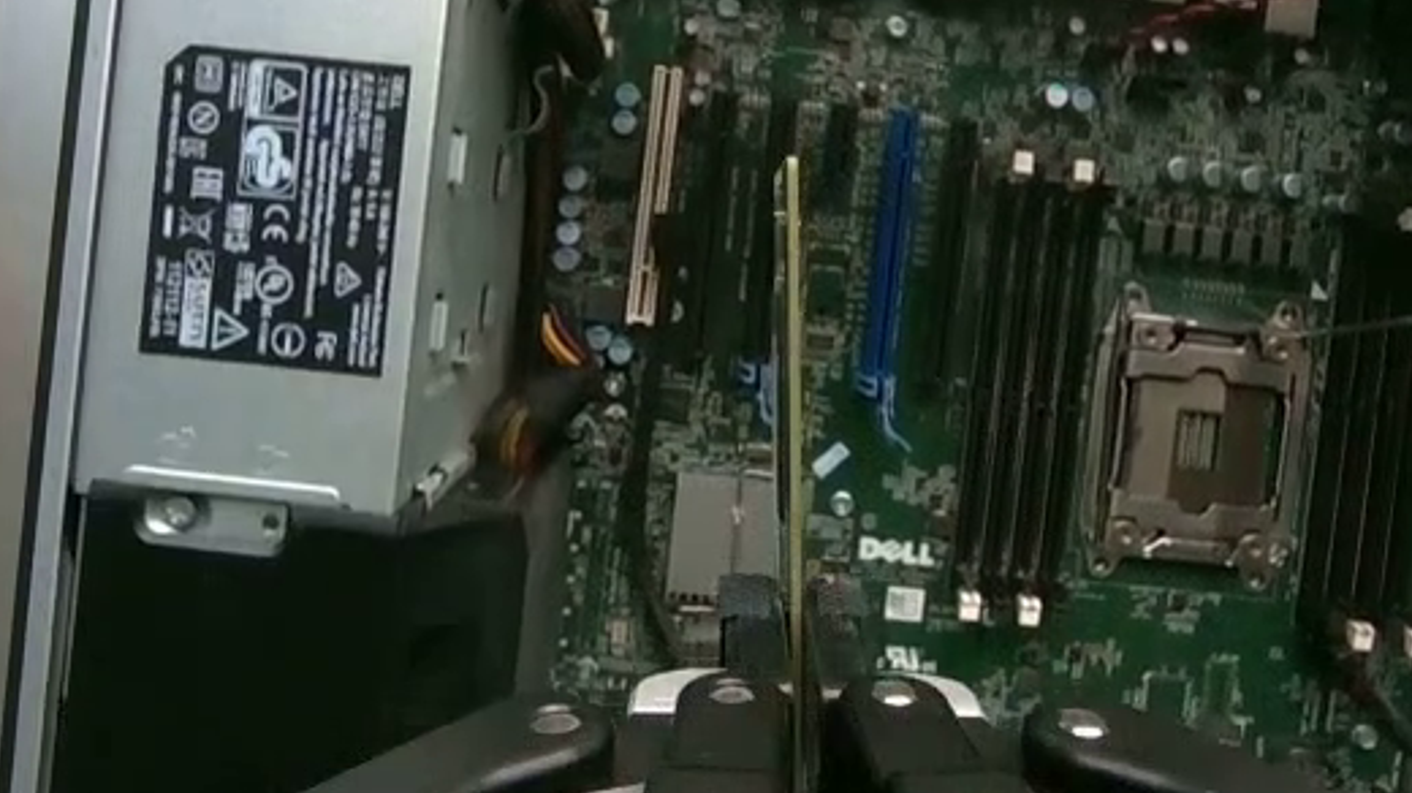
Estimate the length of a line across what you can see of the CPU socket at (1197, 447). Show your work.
True span ≈ 8.2 cm
Endpoints: (1187, 560), (1208, 324)
Span in pixels = √((1208 - 1187)² + (560 - 324)²) = 237 px
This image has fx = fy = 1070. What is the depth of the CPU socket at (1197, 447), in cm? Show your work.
Distance from the camera = focal length · true span / span in pixels = 1070 · 8.2 / 237 = 37.0 cm
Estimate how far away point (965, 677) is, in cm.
37.3
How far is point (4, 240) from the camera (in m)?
0.371
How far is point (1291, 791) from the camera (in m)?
0.088
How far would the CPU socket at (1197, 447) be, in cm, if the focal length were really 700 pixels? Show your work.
Distance from the camera = focal length · true span / span in pixels = 700 · 8.2 / 237 = 24.2 cm
